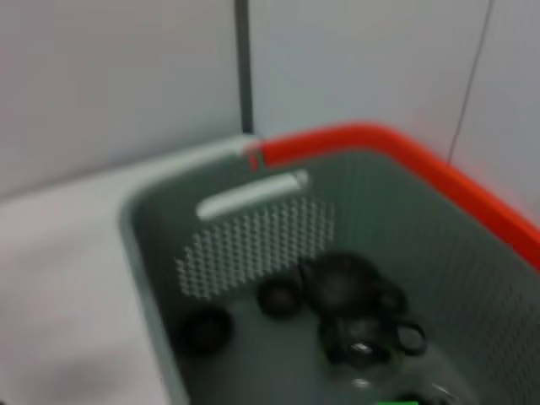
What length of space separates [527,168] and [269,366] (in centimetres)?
28.9

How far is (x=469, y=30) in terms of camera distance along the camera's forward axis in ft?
1.252

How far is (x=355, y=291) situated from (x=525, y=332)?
0.160 m

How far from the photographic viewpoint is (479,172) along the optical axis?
0.415 m

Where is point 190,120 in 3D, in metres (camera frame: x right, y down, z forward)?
(-0.125, -0.125, 0.753)

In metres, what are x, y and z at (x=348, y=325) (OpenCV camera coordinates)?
(0.066, 0.108, 0.462)

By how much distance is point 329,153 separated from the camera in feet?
1.575

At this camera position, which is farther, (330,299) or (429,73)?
(330,299)

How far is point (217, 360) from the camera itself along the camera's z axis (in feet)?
1.641

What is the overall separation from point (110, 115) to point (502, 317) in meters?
0.531

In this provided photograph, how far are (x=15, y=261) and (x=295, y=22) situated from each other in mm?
434

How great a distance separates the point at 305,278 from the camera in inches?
21.05

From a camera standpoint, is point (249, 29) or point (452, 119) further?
point (249, 29)

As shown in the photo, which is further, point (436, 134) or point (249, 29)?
point (249, 29)

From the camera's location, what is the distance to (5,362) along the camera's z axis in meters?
0.505

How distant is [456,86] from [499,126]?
0.050m

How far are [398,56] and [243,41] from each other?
12.11 inches

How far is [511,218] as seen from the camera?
1.225 ft

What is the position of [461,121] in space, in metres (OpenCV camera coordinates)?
(0.150, -0.068, 0.417)

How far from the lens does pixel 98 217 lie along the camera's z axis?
665mm

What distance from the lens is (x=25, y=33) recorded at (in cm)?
57.0

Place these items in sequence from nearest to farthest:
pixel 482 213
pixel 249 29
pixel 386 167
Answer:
pixel 482 213 → pixel 386 167 → pixel 249 29

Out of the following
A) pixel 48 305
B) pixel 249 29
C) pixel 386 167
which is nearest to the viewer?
pixel 386 167
